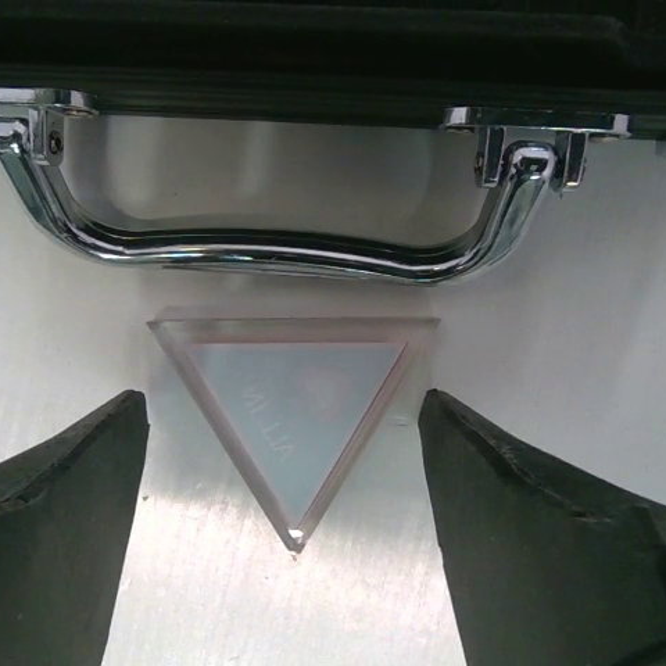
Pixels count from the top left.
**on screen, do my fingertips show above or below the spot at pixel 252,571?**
above

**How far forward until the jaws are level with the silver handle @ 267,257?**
23 millimetres

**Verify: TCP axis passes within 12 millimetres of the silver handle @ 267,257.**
no

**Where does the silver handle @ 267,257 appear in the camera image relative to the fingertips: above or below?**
above

